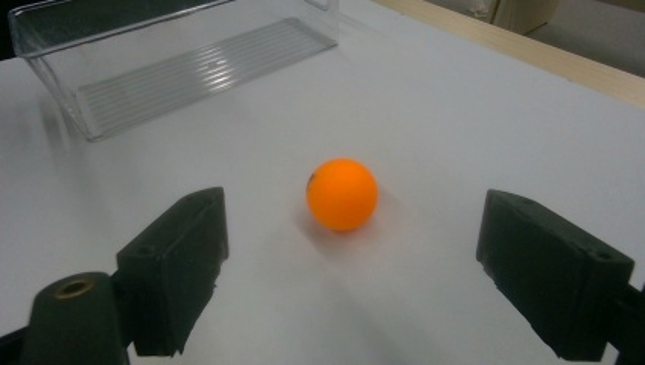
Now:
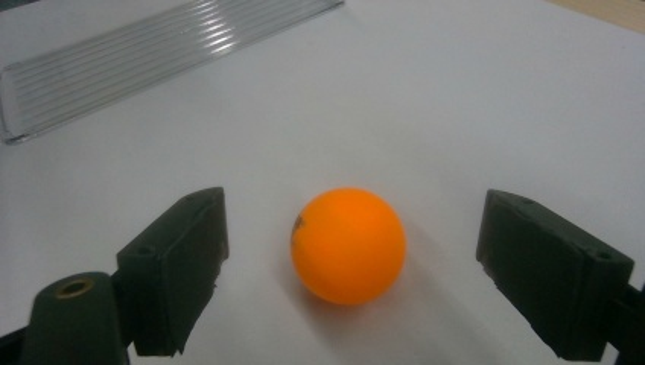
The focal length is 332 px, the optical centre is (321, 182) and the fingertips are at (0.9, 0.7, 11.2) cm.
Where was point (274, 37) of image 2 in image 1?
[284, 69]
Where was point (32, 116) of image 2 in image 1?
[105, 122]
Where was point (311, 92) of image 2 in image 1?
[314, 108]
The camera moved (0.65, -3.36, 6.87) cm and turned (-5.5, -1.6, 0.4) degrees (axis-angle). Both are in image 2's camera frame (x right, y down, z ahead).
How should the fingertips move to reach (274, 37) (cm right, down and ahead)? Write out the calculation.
Match in image 1: (284, 69)
Lens distortion: small
Without the rotation = (284, 69) rotated by (5.5, 1.6, -0.4) degrees = (291, 33)
Shift in x = 291 - 274 = 17 px
Pixels from centre = 291 - 321 = -30 px
Depth = (focal length * move right - pixels from centre * move ahead) / shift = (332 * 0.65 - (-30) * 6.87) / 17 = (215.8 - (-206.1)) / 17 = 421.9 / 17 = 24.8 cm
Right of the camera = (x - centre x) * depth / focal length = (274 - 321) * 24.8 / 332 = -3.5 cm
Down from the camera = (y - centre y) * depth / focal length = (37 - 182) * 24.8 / 332 = -10.8 cm
Offset = (right, down, depth) - fingertips = (-3.5, -10.8, 24.8) - (0.9, 0.7, 11.2) = (-4.4, -11.5, 13.6) cm
Between the fingers? no
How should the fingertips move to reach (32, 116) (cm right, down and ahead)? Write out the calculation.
Match in image 1: (105, 122)
Lens distortion: small
Without the rotation = (105, 122) rotated by (5.5, 1.6, -0.4) degrees = (113, 91)
Shift in x = 113 - 32 = 81 px
Pixels from centre = 113 - 321 = -208 px
Depth = (focal length * move right - pixels from centre * move ahead) / shift = (332 * 0.65 - (-208) * 6.87) / 81 = (215.8 - (-1428.96)) / 81 = 1644.76 / 81 = 20.3 cm
Right of the camera ≈ -17.9 cm
Down from the camera ≈ -4.1 cm
Offset = (right, down, depth) - fingertips = (-17.9, -4.1, 20.3) - (0.9, 0.7, 11.2) = (-18.8, -4.8, 9.1) cm
Between the fingers? no
